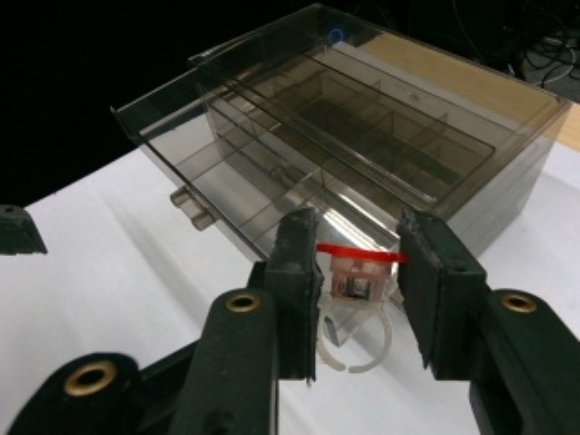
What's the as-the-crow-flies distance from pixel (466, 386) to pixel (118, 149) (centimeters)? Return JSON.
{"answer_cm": 117.8}
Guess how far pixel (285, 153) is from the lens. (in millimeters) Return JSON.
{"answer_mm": 266}
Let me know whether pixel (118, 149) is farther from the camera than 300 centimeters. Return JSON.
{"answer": false}
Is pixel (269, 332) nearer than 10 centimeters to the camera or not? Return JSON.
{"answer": true}
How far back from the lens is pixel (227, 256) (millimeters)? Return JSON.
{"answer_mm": 314}
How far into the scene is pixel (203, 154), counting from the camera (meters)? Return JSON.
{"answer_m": 0.272}
